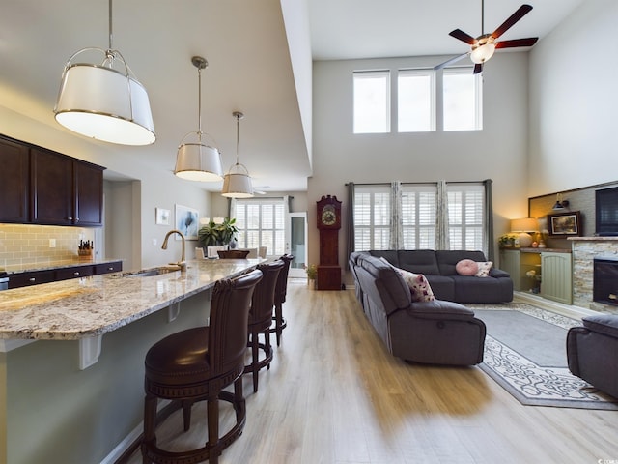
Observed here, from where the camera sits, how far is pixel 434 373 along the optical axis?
7.61 feet

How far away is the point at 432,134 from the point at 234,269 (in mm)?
5920

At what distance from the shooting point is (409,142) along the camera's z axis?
6.14 metres

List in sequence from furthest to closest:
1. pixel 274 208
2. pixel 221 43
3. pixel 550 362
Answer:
pixel 274 208 > pixel 550 362 > pixel 221 43

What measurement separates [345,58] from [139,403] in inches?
288

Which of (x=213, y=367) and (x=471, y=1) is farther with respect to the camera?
(x=471, y=1)

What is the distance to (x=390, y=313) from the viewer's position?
98.6 inches

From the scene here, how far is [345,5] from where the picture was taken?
473 cm

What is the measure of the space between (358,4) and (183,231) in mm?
6130

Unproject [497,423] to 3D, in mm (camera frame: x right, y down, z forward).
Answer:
(1269, 1289, 1688)

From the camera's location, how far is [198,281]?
1649 millimetres

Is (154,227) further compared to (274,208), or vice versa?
(274,208)

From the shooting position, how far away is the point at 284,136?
12.2 feet

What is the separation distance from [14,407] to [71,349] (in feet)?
0.76

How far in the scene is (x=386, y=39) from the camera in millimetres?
5543

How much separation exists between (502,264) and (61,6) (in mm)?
7668

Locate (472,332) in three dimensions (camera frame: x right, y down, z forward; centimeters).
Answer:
(153, 94, 235)

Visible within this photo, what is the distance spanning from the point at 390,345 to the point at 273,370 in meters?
1.16

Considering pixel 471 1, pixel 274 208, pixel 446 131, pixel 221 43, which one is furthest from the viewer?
pixel 274 208

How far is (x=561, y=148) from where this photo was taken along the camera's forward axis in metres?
4.96

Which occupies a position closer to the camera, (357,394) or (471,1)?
(357,394)

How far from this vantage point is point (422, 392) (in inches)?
79.5

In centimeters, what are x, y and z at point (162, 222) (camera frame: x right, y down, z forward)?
(-313, -20, 538)
